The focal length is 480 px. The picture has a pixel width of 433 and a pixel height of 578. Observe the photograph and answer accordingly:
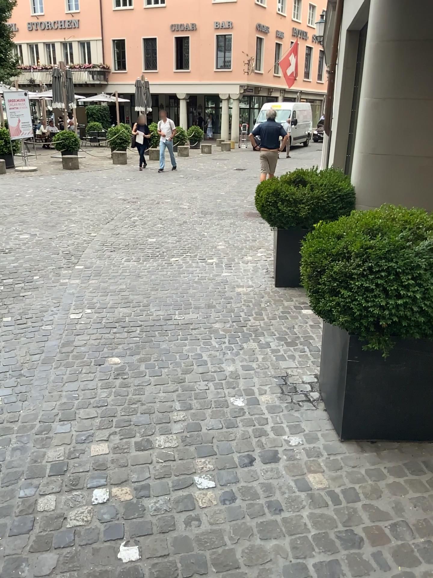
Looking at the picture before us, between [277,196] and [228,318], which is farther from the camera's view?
[277,196]

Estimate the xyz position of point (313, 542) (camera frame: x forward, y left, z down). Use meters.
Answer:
(1.85, -0.38, 1.00)

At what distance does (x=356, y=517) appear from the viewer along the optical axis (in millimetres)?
1960

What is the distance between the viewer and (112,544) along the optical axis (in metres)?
1.84

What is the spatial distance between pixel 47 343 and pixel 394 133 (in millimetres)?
3325

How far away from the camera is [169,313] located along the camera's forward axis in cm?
411

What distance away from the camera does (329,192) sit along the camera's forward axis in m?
4.42

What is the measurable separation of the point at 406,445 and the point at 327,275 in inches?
37.9

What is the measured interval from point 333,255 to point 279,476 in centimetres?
105

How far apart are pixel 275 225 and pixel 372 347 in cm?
262

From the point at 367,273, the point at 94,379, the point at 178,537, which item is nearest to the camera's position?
the point at 178,537

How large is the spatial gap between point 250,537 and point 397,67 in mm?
3730

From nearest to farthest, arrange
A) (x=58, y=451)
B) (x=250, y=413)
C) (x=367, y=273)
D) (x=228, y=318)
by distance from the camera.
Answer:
1. (x=367, y=273)
2. (x=58, y=451)
3. (x=250, y=413)
4. (x=228, y=318)

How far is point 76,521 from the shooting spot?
6.41 feet

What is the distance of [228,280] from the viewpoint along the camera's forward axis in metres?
4.97

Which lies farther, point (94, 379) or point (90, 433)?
point (94, 379)

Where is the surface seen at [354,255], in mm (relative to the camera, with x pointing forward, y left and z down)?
(2166, -626, -124)

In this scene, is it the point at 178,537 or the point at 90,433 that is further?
the point at 90,433

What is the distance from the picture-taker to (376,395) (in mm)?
2342

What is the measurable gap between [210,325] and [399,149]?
2230mm

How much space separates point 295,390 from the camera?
9.56 feet

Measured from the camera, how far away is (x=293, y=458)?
2.31 m

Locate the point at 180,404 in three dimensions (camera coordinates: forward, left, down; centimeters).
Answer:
(278, 20, 70)
